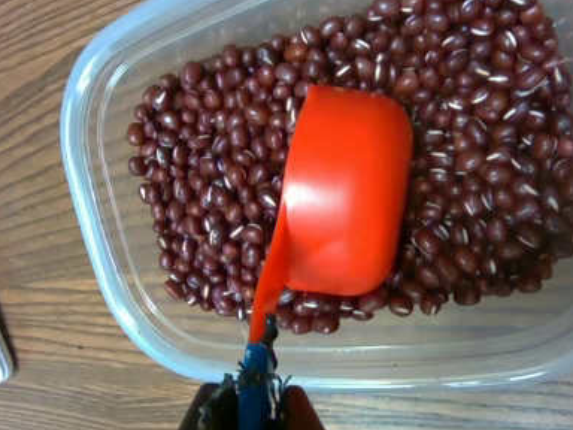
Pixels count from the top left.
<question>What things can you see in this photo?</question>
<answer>A red-orange scoop, a lot of dark red beans, a clear plastic container, a wood-grain surface and part of a gripper at the bottom edge.</answer>
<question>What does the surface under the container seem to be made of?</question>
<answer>Wood, or something with a wood-grain look</answer>
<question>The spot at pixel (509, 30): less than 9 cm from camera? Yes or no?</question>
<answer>no</answer>
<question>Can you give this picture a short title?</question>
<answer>Scoop resting on red beans</answer>
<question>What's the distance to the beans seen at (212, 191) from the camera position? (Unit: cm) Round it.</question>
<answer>about 16 cm</answer>
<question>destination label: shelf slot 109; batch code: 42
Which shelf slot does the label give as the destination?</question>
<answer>The label gives shelf slot 109.</answer>
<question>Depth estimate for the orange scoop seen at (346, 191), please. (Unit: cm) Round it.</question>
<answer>about 13 cm</answer>
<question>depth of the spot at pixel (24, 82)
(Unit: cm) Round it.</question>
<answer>about 26 cm</answer>
